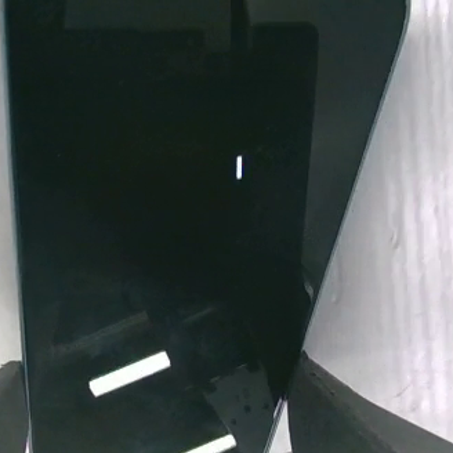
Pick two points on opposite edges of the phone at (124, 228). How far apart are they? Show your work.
Real size: about 6.2 cm
Edges: (17, 228), (303, 228)
Size in pixels = 303 - 17 = 286 px
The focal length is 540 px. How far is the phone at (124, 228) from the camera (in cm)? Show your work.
Depth = focal length * real size / size in pixels = 540 * 6.2 / 286 = 11.7 cm
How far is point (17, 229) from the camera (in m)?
0.12
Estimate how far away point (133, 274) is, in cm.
12.3
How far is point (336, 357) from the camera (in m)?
0.15
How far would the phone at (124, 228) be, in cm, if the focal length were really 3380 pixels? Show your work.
Depth = focal length * real size / size in pixels = 3380 * 6.2 / 286 = 73.3 cm
